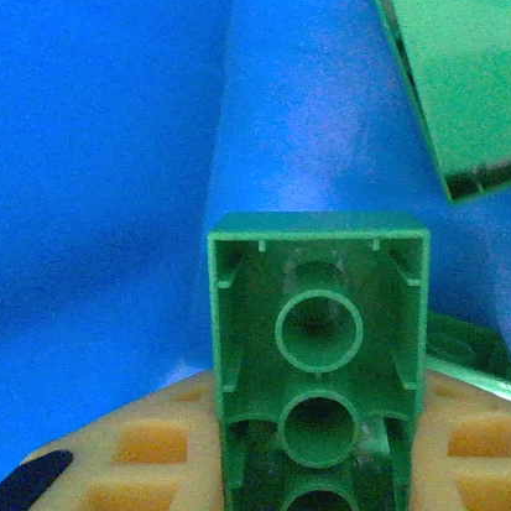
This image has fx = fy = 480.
> Estimate the gripper-frame move that brings the fingertips to the green brick seen at column 319, row 338.
Move 1 millimetre to the right, 19 millimetres up and 5 millimetres back.
